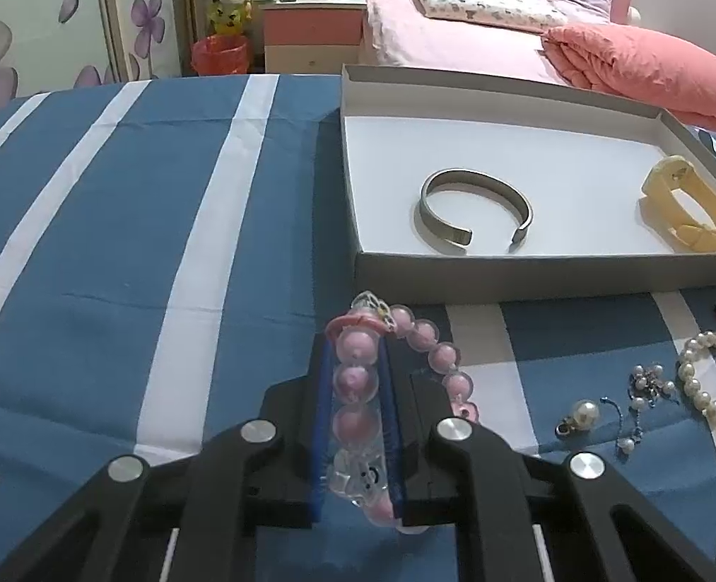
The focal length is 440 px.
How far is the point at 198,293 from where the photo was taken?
200 millimetres

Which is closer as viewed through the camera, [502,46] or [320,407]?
[320,407]

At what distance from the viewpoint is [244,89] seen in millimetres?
345

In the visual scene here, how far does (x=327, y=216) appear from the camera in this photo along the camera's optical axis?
9.47 inches

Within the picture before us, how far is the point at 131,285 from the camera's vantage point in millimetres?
200

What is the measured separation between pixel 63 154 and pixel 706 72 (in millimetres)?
1589

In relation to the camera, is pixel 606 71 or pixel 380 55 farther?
pixel 380 55

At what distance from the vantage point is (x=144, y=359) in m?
0.174

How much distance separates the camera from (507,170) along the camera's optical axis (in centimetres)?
28.2

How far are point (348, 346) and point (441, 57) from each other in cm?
132.5

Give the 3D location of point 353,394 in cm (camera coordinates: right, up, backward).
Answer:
(-0.1, -2.9, -11.8)

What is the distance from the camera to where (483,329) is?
0.645 feet

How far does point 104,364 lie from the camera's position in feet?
0.556

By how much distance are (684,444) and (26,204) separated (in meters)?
0.414

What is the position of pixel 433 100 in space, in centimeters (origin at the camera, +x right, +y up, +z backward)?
(6.1, 15.2, -32.1)

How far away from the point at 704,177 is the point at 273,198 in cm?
36.8

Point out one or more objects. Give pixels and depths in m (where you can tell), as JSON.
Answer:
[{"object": "silver cuff bangle", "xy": [475, 211]}, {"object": "blue striped cloth", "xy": [88, 275], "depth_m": 0.201}, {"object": "pink bed", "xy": [495, 36], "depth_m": 1.388}, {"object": "pink bead bracelet", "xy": [357, 403]}, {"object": "grey tray", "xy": [569, 267], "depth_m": 0.186}, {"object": "cream bangle", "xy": [683, 204]}]

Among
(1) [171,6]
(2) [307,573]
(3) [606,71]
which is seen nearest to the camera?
(2) [307,573]
